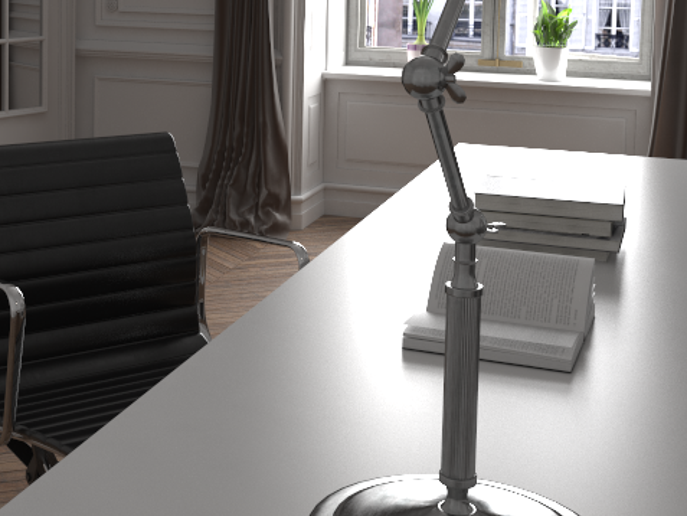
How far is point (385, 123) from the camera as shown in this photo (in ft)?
19.8

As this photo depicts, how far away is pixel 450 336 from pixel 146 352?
1.36m

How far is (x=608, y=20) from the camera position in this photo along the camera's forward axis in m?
8.77

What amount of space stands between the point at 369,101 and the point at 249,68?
2.21 feet

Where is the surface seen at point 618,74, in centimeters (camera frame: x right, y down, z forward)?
(127, -86, 604)

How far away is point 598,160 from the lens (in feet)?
11.2

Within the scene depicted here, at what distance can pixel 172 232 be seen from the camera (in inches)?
97.1

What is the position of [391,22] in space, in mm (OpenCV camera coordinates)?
(349, -1666, 9036)

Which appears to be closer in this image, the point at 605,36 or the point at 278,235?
the point at 278,235

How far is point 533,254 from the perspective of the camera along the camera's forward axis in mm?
1969

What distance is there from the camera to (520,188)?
2426mm

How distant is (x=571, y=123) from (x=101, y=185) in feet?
12.4

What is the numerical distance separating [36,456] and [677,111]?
12.2ft

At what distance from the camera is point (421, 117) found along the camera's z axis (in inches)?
236

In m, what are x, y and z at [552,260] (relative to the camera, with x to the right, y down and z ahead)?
(0.30, 0.00, 1.95)

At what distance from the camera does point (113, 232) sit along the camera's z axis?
2.38 meters

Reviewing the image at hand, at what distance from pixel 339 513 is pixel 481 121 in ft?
15.8

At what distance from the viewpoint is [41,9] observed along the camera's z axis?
568 cm

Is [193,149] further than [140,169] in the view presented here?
Yes

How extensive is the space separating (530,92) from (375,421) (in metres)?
4.46

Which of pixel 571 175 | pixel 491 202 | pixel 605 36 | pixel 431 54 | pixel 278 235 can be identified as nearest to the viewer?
pixel 431 54

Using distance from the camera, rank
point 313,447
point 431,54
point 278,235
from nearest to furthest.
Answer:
point 431,54, point 313,447, point 278,235

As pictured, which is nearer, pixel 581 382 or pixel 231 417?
pixel 231 417
